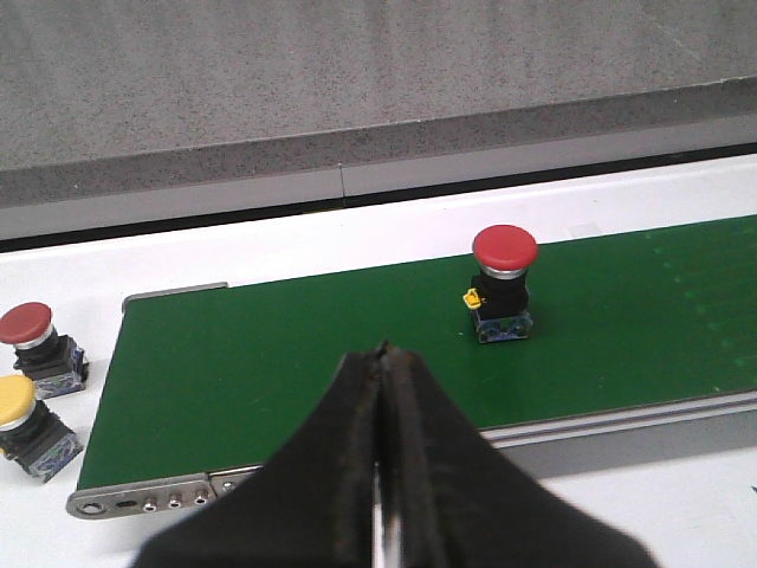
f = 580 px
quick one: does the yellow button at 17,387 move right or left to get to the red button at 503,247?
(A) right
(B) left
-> A
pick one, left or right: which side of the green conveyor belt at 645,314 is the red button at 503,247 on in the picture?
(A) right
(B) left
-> B
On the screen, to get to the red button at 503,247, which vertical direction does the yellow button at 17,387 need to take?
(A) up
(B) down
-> A
